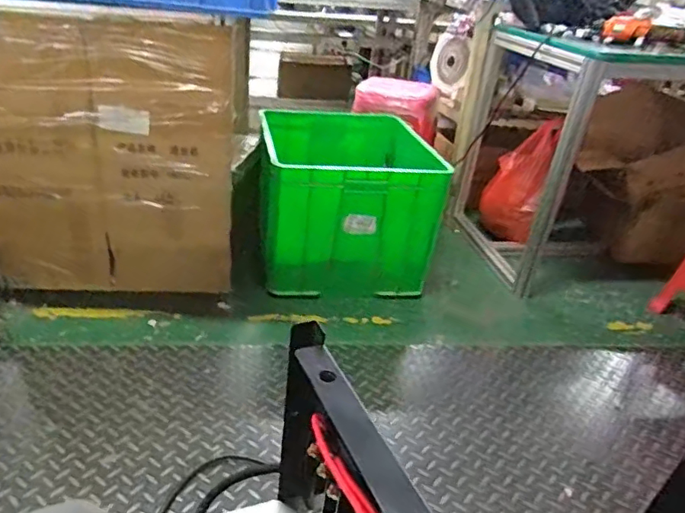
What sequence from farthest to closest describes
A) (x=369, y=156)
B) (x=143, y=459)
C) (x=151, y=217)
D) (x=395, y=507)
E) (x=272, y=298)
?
(x=369, y=156) > (x=272, y=298) > (x=151, y=217) > (x=143, y=459) > (x=395, y=507)

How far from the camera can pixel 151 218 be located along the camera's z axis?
51.93 inches

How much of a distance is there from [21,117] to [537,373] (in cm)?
138.3

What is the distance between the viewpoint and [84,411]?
1.068m

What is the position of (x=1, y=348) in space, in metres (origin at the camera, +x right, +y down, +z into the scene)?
(-0.822, 0.221, 1.208)

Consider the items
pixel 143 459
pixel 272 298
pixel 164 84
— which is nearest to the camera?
pixel 143 459

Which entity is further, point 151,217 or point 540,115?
point 540,115

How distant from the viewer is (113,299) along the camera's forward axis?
4.616 ft

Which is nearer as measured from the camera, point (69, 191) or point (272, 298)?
point (69, 191)

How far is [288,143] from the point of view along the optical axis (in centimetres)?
194.5

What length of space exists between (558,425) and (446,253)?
100.4cm

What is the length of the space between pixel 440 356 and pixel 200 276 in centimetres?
66.2

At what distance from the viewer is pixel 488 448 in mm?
1144

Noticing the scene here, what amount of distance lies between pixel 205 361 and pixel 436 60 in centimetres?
172.6

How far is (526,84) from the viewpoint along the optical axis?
2.285m

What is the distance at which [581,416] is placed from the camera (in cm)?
129.4

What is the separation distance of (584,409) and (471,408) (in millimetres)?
284

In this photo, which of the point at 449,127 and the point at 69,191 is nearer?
the point at 69,191

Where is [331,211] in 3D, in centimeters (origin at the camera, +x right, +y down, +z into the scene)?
(-3.4, -11.6, 145.0)

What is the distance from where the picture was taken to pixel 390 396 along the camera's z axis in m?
1.248

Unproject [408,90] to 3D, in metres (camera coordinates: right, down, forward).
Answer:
(0.224, -0.585, 2.001)

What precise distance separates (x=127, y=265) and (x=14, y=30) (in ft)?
1.883

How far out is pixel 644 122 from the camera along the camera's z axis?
206.2 centimetres
